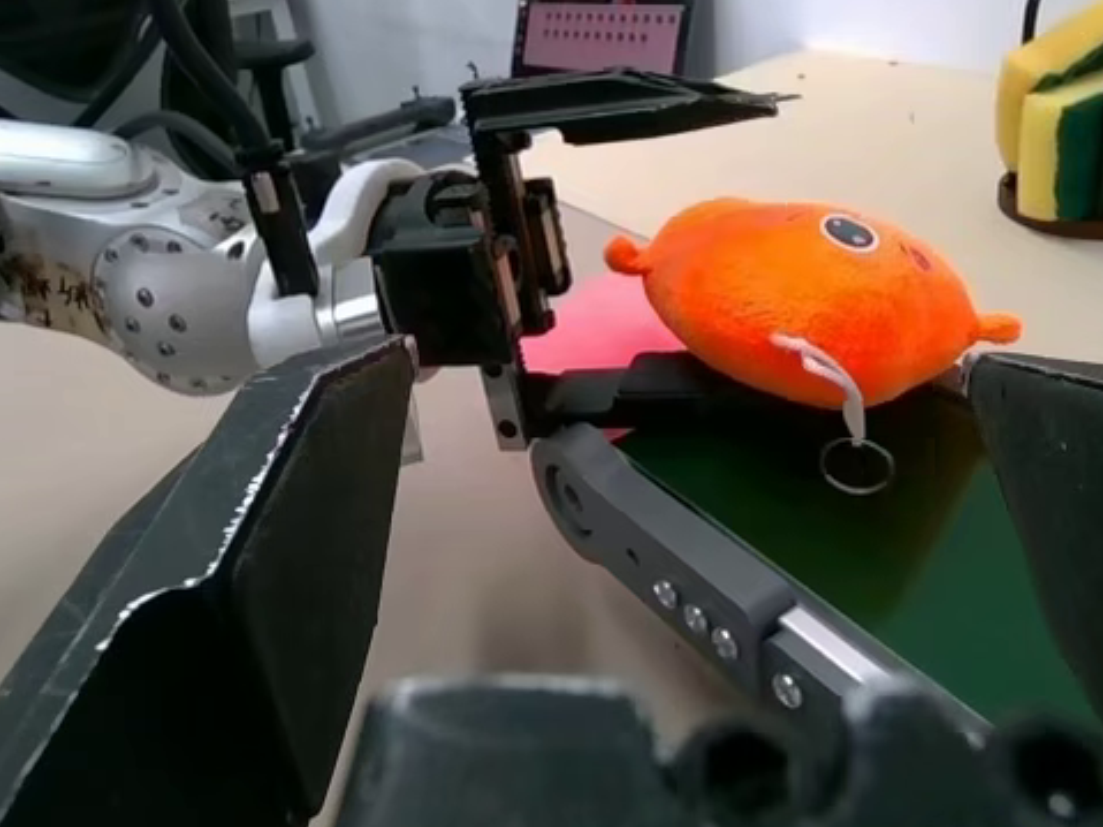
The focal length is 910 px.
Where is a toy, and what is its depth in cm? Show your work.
Location: (816, 298)
Edges: (732, 379), (876, 220)
Span in pixels = √((876 − 732)² + (379 − 220)²) = 215 px
True span ≈ 6.0 cm
Depth = focal length × true span / span in pixels = 910 × 6.0 / 215 = 25.4 cm
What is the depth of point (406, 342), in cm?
10.1
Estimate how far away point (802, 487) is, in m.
0.24
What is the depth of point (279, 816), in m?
0.07
